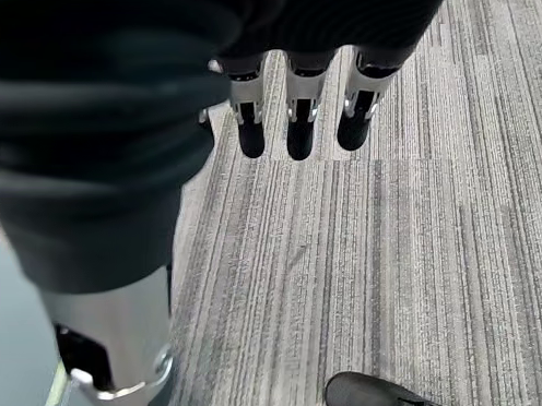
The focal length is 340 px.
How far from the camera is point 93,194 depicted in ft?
0.16

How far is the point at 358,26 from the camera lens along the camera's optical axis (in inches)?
3.31

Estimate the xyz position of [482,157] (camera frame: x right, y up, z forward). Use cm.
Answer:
(36.0, 7.6, 60.9)

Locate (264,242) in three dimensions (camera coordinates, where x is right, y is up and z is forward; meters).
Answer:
(-0.011, -0.067, 0.573)

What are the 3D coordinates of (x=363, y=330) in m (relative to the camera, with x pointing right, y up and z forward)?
(0.134, -0.186, 0.493)

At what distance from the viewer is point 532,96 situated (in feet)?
2.15

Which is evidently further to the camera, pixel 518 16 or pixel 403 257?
pixel 518 16

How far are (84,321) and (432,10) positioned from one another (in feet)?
0.34

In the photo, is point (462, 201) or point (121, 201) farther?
point (462, 201)

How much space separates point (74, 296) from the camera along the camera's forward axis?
0.06 metres

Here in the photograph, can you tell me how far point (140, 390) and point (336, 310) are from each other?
0.46m

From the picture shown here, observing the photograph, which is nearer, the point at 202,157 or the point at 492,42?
the point at 202,157

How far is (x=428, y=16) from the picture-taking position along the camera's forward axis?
89mm

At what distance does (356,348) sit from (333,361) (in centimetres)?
3.8

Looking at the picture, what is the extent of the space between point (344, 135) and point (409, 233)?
1.376ft

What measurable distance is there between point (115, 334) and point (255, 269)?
1.613 ft

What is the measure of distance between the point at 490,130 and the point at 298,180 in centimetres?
34.8

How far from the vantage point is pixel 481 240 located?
539 mm

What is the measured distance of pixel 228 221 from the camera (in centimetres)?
60.2

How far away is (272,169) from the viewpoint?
0.64 m

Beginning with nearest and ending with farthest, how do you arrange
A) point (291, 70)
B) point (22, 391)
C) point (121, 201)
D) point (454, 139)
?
point (121, 201), point (291, 70), point (22, 391), point (454, 139)

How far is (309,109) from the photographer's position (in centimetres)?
17.7

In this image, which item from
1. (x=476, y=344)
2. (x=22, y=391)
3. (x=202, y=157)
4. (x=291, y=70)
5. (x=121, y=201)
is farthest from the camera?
(x=476, y=344)
